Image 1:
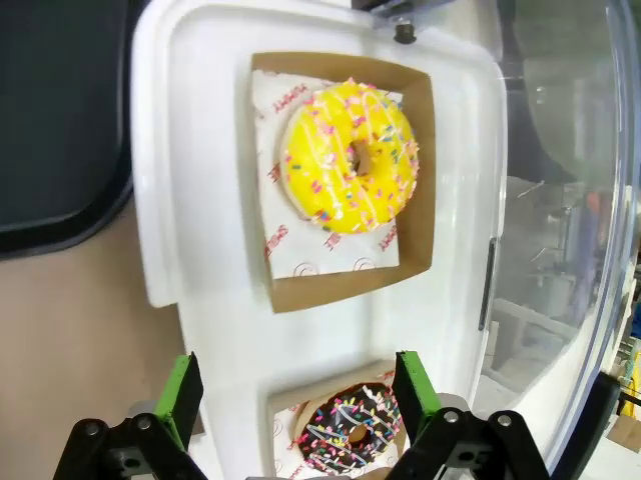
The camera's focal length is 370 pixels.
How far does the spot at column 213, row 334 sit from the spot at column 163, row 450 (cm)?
About 13 cm.
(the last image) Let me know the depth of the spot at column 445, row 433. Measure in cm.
About 8 cm.
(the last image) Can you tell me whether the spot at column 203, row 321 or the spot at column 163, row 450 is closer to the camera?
The spot at column 163, row 450.
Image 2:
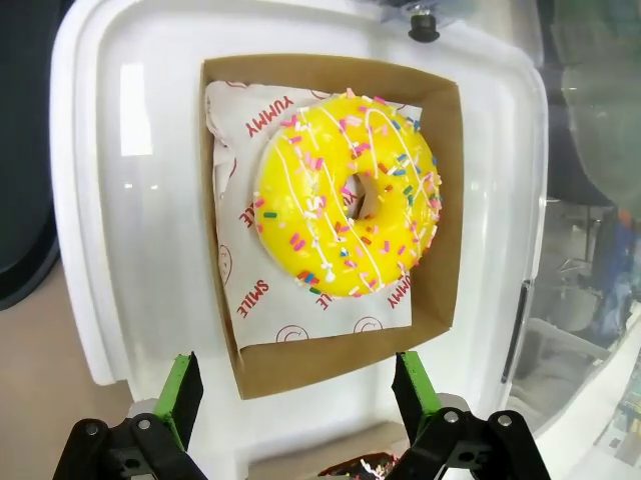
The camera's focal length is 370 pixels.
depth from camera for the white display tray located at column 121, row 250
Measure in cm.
About 15 cm.
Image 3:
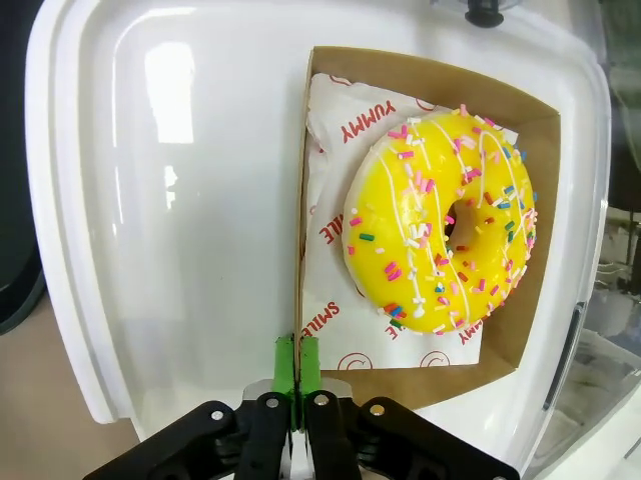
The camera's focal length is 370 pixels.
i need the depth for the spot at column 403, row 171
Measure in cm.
About 12 cm.
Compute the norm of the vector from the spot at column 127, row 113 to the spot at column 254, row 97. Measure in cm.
About 5 cm.
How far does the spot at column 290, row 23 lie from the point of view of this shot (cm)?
About 12 cm.
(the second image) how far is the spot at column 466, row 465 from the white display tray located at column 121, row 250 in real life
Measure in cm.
About 16 cm.
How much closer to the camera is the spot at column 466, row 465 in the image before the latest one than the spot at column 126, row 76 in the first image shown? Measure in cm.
8 cm.
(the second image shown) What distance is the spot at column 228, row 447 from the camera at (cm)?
About 19 cm.
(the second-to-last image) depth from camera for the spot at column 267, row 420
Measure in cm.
About 19 cm.
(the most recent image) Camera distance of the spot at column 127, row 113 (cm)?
About 12 cm.
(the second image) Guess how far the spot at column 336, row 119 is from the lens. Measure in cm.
About 14 cm.
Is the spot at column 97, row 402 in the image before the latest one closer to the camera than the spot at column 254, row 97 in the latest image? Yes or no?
No.
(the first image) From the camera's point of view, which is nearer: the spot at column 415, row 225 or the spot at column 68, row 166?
The spot at column 68, row 166.
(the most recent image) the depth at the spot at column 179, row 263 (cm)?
About 14 cm.
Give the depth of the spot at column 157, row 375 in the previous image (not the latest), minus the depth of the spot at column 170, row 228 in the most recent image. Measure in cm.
3 cm.
